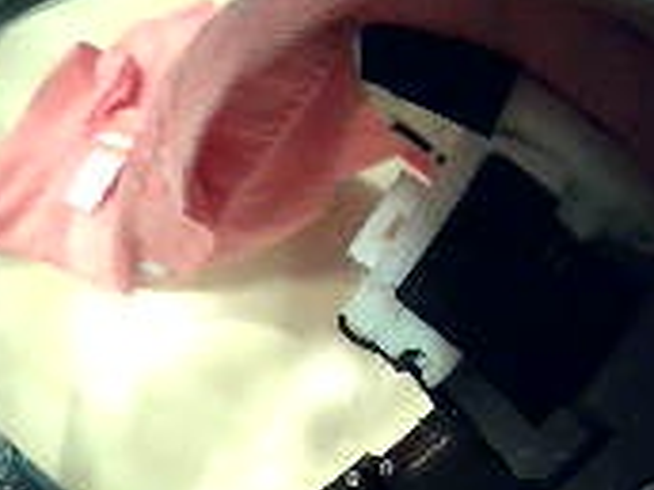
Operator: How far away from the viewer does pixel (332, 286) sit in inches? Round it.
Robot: Pixel (332, 286) sits about 9 inches away.
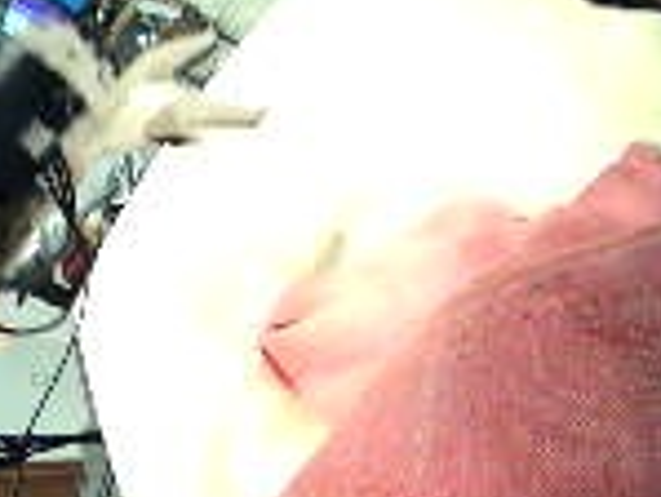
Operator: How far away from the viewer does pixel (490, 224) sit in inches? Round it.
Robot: Pixel (490, 224) sits about 8 inches away.
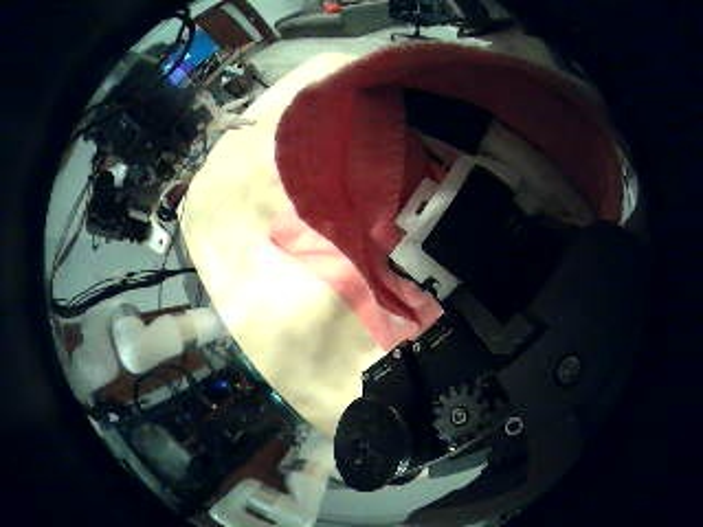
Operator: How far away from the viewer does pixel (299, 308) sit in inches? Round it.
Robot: Pixel (299, 308) sits about 11 inches away.
